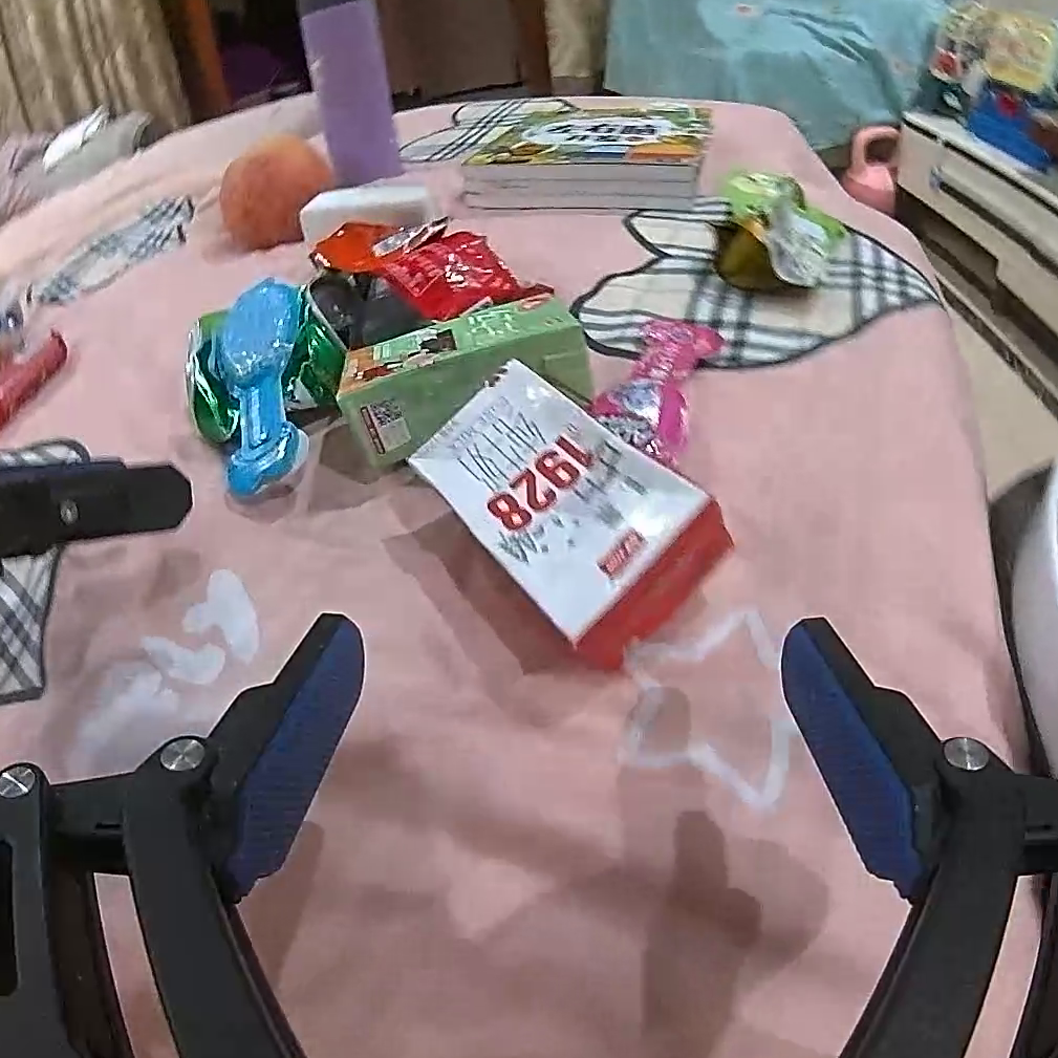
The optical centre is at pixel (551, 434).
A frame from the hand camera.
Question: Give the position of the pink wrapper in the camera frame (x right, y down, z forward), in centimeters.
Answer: (3.4, -2.5, 23.7)

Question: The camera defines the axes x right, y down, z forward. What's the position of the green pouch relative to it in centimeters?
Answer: (10.1, -10.9, 28.8)

